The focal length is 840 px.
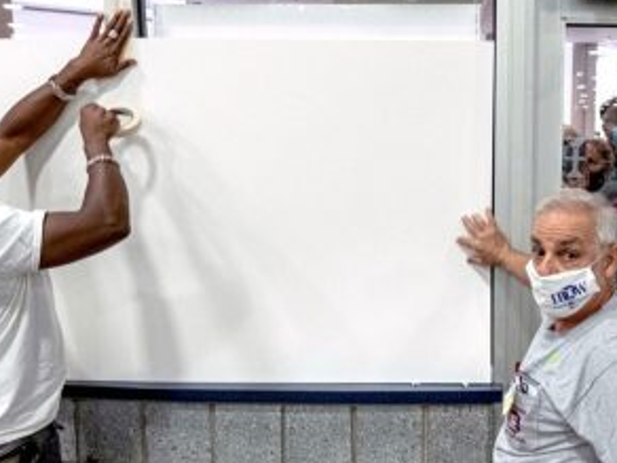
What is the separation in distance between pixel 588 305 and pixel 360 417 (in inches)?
32.5

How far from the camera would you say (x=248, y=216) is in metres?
2.17

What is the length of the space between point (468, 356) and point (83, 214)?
98cm

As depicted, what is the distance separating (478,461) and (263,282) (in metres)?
0.73

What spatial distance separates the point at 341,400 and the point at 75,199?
33.7 inches

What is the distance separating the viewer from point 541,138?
7.10 ft

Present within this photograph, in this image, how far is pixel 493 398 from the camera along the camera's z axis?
2092 mm

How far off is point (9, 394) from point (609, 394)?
52.3 inches

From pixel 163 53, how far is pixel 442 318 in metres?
0.96

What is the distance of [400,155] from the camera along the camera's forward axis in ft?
6.88

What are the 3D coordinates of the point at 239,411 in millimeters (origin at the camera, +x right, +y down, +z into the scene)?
(-175, 469, 2215)

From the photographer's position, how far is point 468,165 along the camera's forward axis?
2075mm

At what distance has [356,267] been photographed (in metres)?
2.14

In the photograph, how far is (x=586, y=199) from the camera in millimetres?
1579

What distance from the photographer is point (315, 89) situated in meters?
2.11

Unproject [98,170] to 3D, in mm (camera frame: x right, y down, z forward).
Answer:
(-468, -136, 1998)

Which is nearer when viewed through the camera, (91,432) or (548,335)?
(548,335)

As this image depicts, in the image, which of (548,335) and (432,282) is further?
(432,282)

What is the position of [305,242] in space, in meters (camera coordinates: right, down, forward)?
(0.00, 0.03, 2.15)

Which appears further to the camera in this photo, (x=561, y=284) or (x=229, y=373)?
(x=229, y=373)

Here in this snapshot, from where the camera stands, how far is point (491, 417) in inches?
83.0
